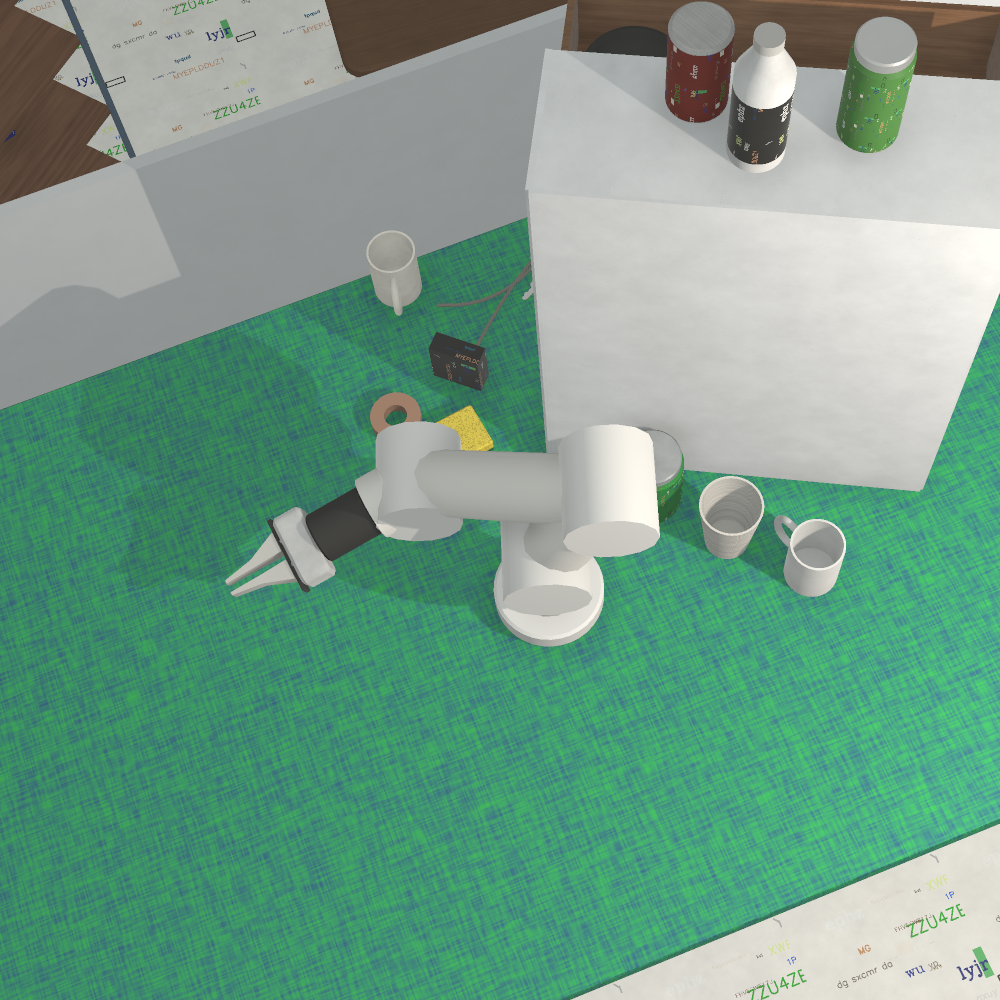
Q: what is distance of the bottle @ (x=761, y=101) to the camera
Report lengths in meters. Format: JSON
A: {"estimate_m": 1.76}
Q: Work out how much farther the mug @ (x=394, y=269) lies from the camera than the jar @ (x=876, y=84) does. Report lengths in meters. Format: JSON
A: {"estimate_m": 0.85}
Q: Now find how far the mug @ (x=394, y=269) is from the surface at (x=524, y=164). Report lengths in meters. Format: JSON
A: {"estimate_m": 0.37}
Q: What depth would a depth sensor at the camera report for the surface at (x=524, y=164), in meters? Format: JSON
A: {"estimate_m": 2.85}
